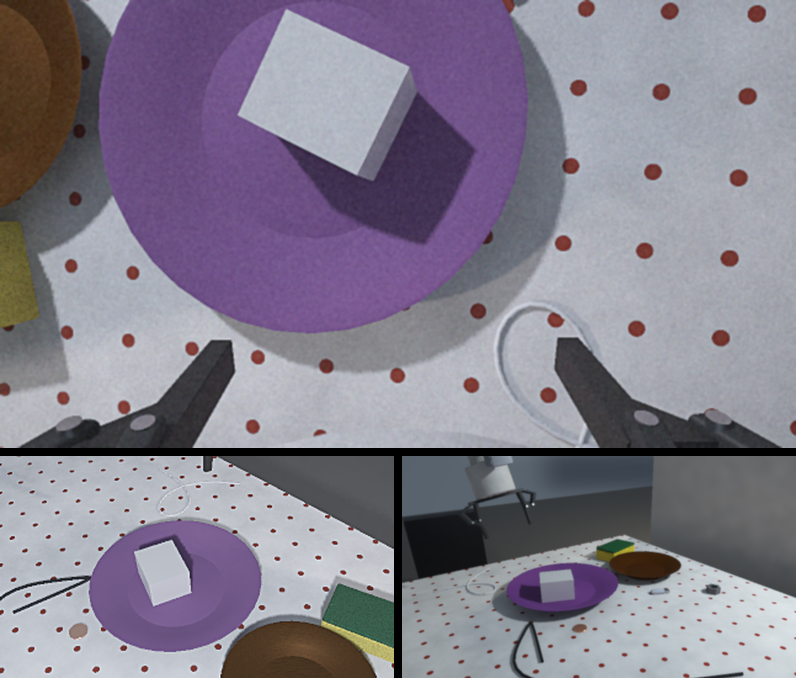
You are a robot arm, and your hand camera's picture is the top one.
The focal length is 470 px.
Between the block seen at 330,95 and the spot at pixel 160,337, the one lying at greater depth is the spot at pixel 160,337.
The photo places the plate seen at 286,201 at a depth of 11 in.
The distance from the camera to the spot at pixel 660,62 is 10 in.
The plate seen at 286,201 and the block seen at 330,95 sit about 3 in from each other.
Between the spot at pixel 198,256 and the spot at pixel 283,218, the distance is 2 in.
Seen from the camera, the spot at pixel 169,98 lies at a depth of 11 in.
